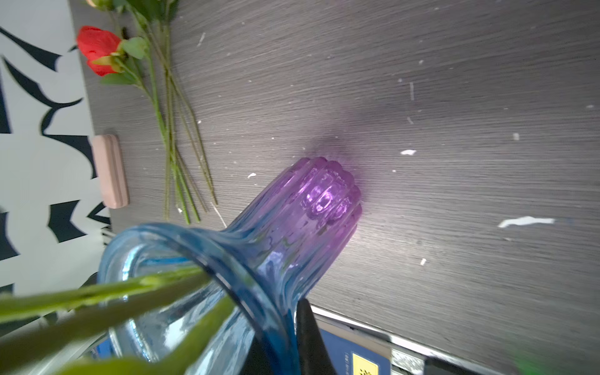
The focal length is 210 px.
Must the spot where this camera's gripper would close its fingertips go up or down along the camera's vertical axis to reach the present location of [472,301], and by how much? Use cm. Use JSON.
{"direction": "down", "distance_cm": 5.9}

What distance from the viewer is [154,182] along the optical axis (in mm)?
473

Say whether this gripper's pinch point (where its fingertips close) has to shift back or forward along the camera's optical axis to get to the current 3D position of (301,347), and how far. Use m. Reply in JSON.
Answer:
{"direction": "back", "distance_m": 0.029}

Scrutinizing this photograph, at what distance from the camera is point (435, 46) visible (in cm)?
19.6

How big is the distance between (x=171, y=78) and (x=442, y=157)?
0.440 metres

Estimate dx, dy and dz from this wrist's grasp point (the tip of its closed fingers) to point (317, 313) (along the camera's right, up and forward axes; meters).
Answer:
(0.040, -0.126, 0.224)

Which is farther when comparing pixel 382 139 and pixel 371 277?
pixel 371 277

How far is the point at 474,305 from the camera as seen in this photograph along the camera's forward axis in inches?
8.58

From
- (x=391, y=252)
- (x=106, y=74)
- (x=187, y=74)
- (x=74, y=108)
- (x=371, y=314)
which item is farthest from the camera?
(x=74, y=108)

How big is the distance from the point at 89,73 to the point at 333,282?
28.88 inches

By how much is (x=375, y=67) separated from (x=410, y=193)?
5.18 inches

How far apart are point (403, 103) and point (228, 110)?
24.7cm

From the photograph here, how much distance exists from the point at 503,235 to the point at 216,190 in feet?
1.265

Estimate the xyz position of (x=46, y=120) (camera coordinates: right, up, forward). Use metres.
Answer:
(-0.591, 0.155, 0.505)

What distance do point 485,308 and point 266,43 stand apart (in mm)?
379

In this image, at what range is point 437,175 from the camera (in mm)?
214

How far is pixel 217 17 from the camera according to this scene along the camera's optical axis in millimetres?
311

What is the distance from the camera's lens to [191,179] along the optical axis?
409 mm

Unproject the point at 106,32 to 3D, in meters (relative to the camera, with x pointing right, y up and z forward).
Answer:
(-0.340, 0.269, 0.385)

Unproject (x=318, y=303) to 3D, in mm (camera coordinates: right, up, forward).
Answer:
(41, -160, 315)

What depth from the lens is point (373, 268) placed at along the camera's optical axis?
10.39 inches

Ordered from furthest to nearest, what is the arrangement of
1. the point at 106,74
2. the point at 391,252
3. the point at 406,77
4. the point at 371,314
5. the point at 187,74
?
the point at 106,74 → the point at 187,74 → the point at 371,314 → the point at 391,252 → the point at 406,77

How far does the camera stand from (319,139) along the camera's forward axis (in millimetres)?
268

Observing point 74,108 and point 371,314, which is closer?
point 371,314

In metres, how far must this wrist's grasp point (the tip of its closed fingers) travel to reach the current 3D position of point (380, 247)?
0.193

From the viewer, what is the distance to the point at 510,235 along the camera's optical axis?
19.4cm
